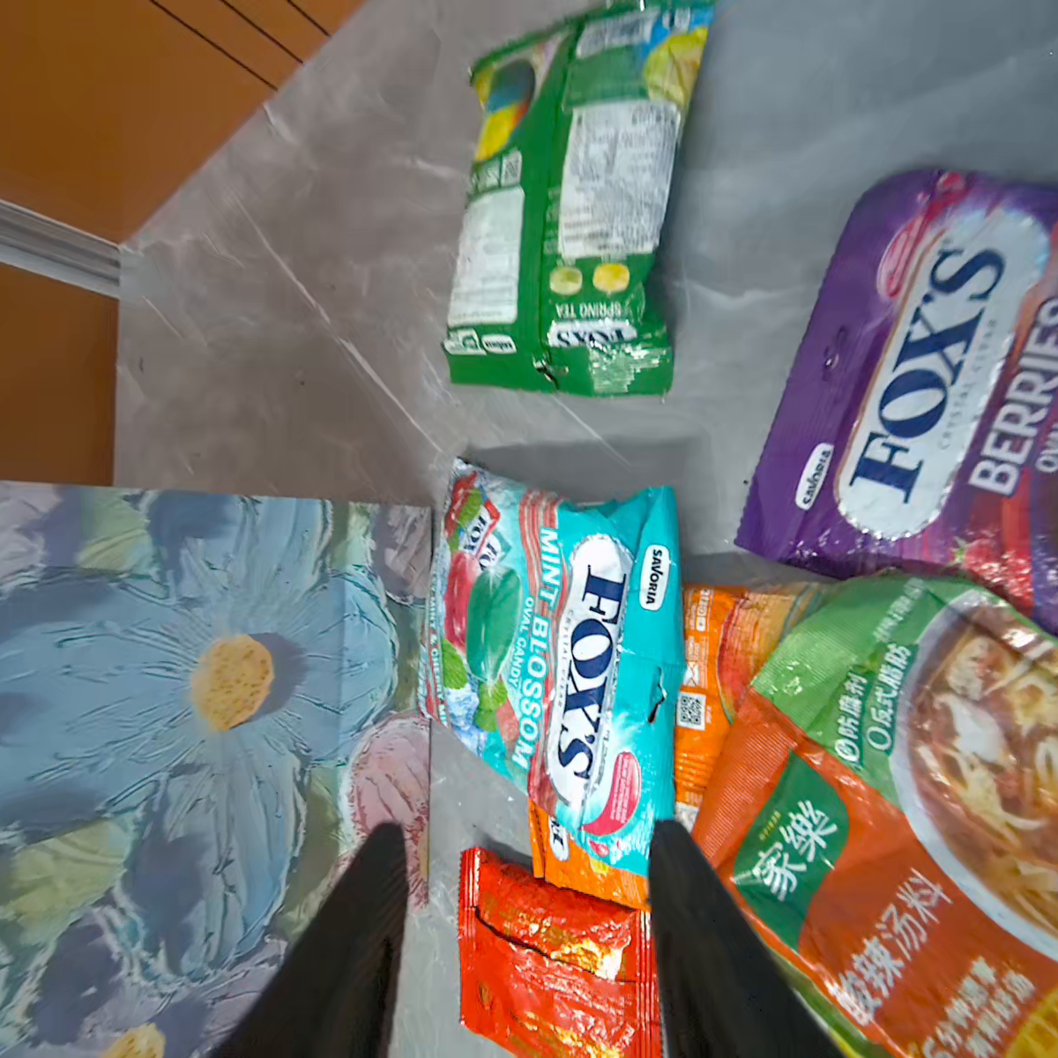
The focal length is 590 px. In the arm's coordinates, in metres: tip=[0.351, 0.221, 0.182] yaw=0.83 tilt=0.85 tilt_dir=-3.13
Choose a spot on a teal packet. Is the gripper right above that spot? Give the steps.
Teal packet: at (555, 648)
Where the gripper would land: (764, 710)
Offset right in the image ≈ -0.084 m
Offset up in the image ≈ 0.014 m
Image right, in the arm's axes = (cos(yaw), sin(yaw)) = (cos(0.83), sin(0.83)) = (0.675, 0.738)
Image up, in the arm's axes = (-sin(yaw), cos(yaw)) = (-0.738, 0.675)
Move = offset right * image right + offset up * image up = -0.084 * (0.675, 0.738) + 0.014 * (-0.738, 0.675) = (-0.067, -0.053) m
Goal = tip + move = (0.351, 0.221) + (-0.067, -0.053) = (0.284, 0.168) m
Distance to move = sqrt((-0.067)^2 + (-0.053)^2) = 0.085 m
Lined up (within 0.02 m)? 0.085 >= 0.02, so no
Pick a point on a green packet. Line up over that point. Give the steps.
Green packet: at (555, 321)
Where the gripper would land: (764, 710)
Offset right in the image ≈ -0.089 m
Offset up in the image ≈ 0.153 m
Image right, in the arm's axes = (cos(yaw), sin(yaw)) = (cos(0.83), sin(0.83)) = (0.675, 0.738)
Image up, in the arm's axes = (-sin(yaw), cos(yaw)) = (-0.738, 0.675)
Move = offset right * image right + offset up * image up = -0.089 * (0.675, 0.738) + 0.153 * (-0.738, 0.675) = (-0.173, 0.038) m
Goal = tip + move = (0.351, 0.221) + (-0.173, 0.038) = (0.178, 0.259) m
Distance to move = sqrt((-0.173)^2 + 0.038^2) = 0.177 m
Lined up before the move (within 0.02 m)? 0.177 >= 0.02, so no
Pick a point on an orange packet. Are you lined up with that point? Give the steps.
Orange packet: at (555, 953)
Where the gripper would land: (764, 710)
Offset right in the image ≈ -0.104 m
Offset up in the image ≈ -0.116 m
Image right, in the arm's axes = (cos(yaw), sin(yaw)) = (cos(0.83), sin(0.83)) = (0.675, 0.738)
Image up, in the arm's axes = (-sin(yaw), cos(yaw)) = (-0.738, 0.675)
Move = offset right * image right + offset up * image up = -0.104 * (0.675, 0.738) + (-0.116) * (-0.738, 0.675) = (0.015, -0.155) m
Goal = tip + move = (0.351, 0.221) + (0.015, -0.155) = (0.366, 0.066) m
Distance to move = sqrt(0.015^2 + (-0.155)^2) = 0.156 m
Lined up (within 0.02 m)? 0.156 >= 0.02, so no
